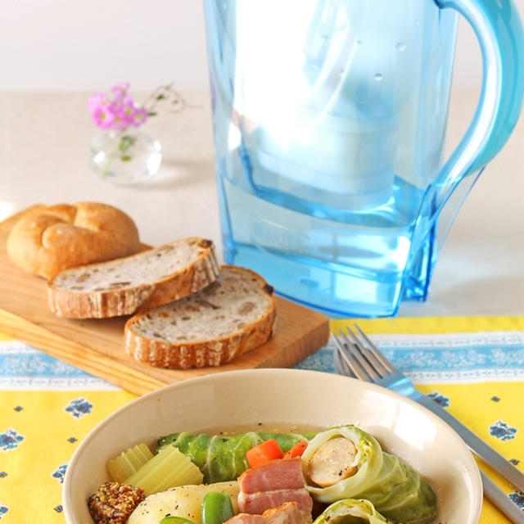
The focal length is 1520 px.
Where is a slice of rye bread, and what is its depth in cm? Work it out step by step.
Pixel: (134, 281)
Edge pixels: (49, 302), (214, 259)
Span in pixels = √((214 − 49)² + (302 − 259)²) = 171 px
True span ≈ 10.7 cm
Distance = focal length × true span / span in pixels = 1520 × 10.7 / 171 = 95.1 cm
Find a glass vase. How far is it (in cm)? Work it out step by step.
Pixel: (125, 155)
Edge pixels: (89, 152), (161, 159)
Span in pixels = √((161 − 89)² + (159 − 152)²) = 72 px
True span ≈ 5.7 cm
Distance = focal length × true span / span in pixels = 1520 × 5.7 / 72 = 120.3 cm
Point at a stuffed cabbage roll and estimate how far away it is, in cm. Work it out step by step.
Pixel: (226, 449)
Edge pixels: (157, 451), (313, 435)
Span in pixels = √((313 − 157)² + (451 − 435)²) = 157 px
True span ≈ 7.7 cm
Distance = focal length × true span / span in pixels = 1520 × 7.7 / 157 = 74.5 cm
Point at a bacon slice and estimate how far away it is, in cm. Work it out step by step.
Pixel: (273, 486)
Edge pixels: (238, 494), (304, 481)
Span in pixels = √((304 − 238)² + (494 − 481)²) = 67 px
True span ≈ 3.1 cm
Distance = focal length × true span / span in pixels = 1520 × 3.1 / 67 = 70.3 cm
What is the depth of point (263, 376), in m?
0.773
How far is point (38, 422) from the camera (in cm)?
85.2
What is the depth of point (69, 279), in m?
0.969
